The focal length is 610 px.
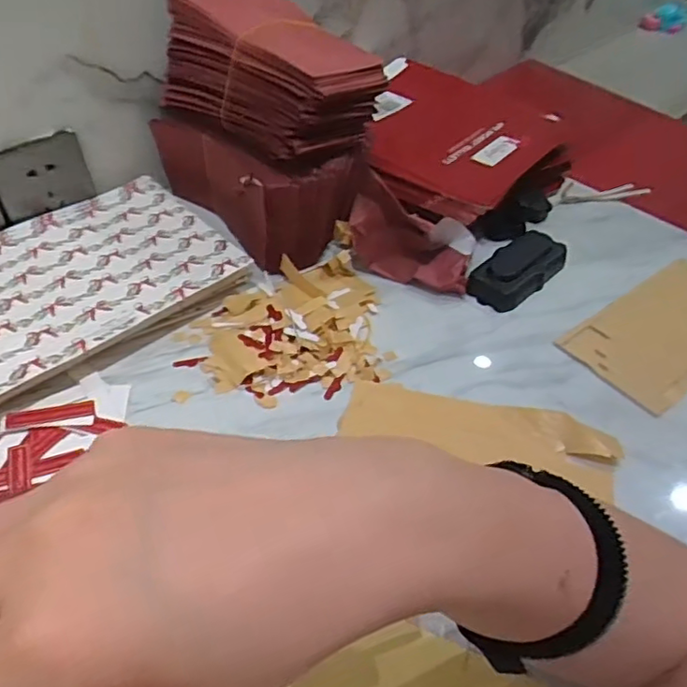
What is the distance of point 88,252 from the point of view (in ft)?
1.786

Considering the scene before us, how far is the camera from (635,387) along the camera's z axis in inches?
19.30

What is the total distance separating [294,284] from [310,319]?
0.053m

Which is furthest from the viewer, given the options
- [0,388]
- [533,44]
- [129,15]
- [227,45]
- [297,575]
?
[533,44]

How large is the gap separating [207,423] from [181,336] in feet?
0.324

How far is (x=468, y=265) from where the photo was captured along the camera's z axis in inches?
22.14

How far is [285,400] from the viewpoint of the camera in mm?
471

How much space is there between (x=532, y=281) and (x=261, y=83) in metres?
0.289

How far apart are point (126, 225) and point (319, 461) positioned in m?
0.468

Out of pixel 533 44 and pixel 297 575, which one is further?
pixel 533 44

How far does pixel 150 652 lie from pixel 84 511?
0.035 m

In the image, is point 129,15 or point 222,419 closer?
point 222,419

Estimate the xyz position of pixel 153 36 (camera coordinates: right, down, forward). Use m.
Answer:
(-0.180, -0.292, 0.581)

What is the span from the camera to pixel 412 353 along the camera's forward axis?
20.01 inches

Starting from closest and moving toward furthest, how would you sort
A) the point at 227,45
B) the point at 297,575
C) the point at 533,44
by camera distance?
the point at 297,575
the point at 227,45
the point at 533,44

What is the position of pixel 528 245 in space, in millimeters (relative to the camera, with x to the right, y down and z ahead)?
(174, -92, 577)

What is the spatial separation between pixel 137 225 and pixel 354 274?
0.209 meters

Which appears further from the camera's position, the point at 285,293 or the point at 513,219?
the point at 513,219

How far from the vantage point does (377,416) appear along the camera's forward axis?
0.465 metres

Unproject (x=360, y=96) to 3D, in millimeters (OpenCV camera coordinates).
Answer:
(15, -208, 515)

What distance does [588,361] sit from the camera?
50.3cm

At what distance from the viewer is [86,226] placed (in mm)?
568

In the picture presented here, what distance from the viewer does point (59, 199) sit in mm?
585
